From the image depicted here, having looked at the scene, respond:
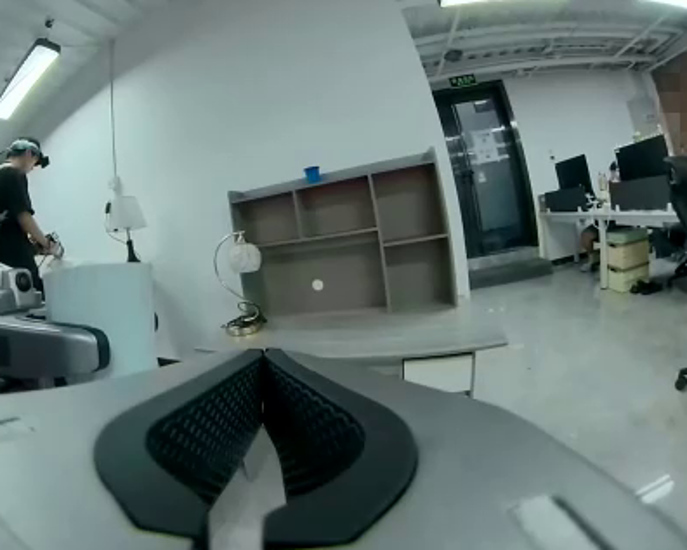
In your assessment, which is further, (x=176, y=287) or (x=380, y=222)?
(x=176, y=287)

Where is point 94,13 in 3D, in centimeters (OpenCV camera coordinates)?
(-159.8, -178.7, 68.6)

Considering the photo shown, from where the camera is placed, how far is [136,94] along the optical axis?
1110 mm

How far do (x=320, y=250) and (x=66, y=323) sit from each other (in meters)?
1.090

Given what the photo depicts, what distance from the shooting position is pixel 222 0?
92.4 cm

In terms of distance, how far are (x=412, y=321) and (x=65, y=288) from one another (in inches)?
38.08

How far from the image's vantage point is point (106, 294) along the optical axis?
116 millimetres

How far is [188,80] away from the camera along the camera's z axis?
1.063m

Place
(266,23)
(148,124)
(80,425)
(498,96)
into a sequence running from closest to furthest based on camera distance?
(80,425), (266,23), (148,124), (498,96)

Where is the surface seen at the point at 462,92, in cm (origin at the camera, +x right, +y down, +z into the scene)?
(186.7, -248.1, 324.3)

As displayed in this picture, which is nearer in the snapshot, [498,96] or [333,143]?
[333,143]

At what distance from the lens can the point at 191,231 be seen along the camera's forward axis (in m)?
1.248

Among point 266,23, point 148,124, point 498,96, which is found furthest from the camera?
point 498,96

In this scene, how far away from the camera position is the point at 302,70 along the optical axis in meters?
1.006

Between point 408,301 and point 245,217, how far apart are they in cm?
83.7

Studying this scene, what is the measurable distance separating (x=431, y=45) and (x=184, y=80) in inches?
98.78

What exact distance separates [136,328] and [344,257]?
1053 mm

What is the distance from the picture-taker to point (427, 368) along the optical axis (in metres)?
0.774

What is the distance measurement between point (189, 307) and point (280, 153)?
1.011 m

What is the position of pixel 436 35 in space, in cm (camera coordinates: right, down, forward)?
(108.6, -225.0, 198.6)

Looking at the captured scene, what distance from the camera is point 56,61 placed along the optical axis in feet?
2.782

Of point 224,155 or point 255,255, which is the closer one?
point 255,255

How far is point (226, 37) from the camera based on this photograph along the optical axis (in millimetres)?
986
